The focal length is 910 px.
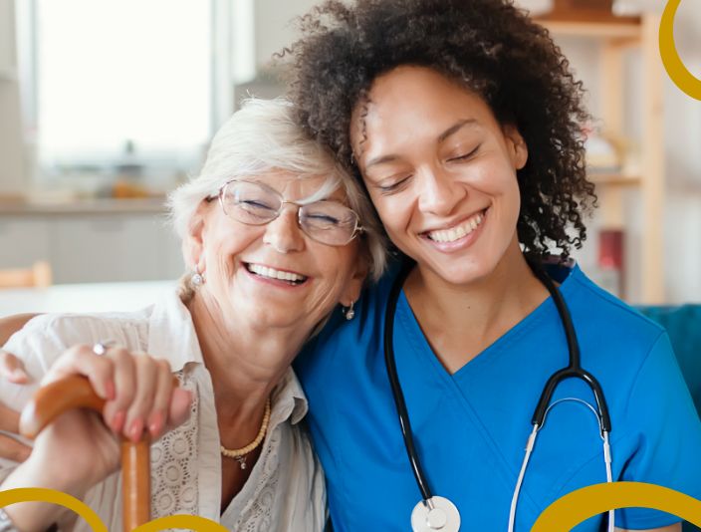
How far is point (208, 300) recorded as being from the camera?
1.44 meters

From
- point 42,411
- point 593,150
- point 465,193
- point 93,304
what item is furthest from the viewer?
point 593,150

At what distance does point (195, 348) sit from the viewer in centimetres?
136

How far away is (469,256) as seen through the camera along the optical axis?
132 cm

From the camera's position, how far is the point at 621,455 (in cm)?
129

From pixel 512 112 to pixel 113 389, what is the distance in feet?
2.63

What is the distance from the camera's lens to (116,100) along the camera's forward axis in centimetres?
562

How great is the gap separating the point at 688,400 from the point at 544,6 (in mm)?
4202

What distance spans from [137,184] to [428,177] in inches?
176

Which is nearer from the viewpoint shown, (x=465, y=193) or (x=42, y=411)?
(x=42, y=411)

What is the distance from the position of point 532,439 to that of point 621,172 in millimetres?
3794

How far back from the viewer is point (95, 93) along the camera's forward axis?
5586 mm

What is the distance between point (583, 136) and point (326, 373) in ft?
2.00

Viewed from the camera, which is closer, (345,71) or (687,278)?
(345,71)

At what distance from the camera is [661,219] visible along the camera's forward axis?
4.73 meters

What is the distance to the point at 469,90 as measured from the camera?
4.35 feet

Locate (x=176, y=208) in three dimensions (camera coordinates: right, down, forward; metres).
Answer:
(-0.28, -0.09, 1.48)

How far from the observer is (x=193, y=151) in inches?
227

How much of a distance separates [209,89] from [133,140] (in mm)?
570

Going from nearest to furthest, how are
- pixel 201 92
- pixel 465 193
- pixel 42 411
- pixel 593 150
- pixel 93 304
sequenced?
1. pixel 42 411
2. pixel 465 193
3. pixel 93 304
4. pixel 593 150
5. pixel 201 92

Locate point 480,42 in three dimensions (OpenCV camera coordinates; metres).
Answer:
(0.19, -0.33, 1.34)

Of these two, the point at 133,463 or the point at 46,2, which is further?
the point at 46,2

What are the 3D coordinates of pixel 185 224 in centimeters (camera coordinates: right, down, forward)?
(-27, -7, 147)
